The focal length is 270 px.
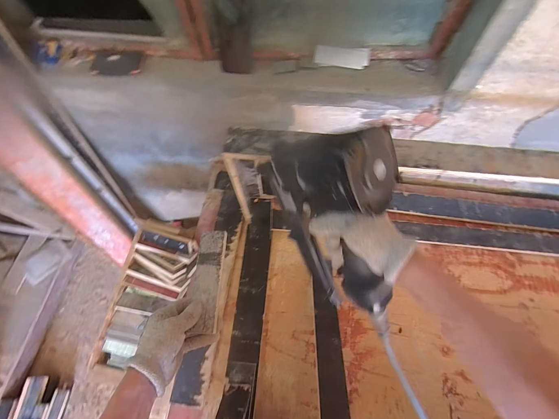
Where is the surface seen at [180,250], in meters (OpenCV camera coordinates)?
(-0.292, 0.120, 0.788)

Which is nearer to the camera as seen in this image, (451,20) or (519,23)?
(519,23)

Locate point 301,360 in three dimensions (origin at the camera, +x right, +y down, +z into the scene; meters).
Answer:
(0.056, 0.396, 0.705)

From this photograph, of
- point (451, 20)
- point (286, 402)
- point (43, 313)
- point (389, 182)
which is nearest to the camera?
point (389, 182)

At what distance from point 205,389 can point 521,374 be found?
66.5 centimetres

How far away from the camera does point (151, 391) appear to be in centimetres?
35.9

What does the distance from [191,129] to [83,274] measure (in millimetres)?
1198

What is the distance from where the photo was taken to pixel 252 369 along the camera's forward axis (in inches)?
26.70

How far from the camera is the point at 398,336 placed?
0.73 meters

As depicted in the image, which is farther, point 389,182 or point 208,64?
point 208,64

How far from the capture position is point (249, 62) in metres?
0.65

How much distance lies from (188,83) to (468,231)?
3.009ft

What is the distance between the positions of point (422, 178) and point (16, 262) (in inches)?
74.09

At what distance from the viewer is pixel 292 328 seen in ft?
2.42

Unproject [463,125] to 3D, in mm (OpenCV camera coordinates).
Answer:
(465, -213, 680)

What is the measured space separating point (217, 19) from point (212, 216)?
0.53 meters

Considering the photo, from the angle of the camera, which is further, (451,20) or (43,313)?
(43,313)

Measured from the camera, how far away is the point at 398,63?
65.5 cm

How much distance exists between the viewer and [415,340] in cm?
70.5

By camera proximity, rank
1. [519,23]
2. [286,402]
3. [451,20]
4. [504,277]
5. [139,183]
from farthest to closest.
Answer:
[139,183], [504,277], [286,402], [451,20], [519,23]

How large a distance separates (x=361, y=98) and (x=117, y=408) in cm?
70.6

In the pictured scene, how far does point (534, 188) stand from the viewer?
2.943ft

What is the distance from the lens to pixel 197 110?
75.3cm
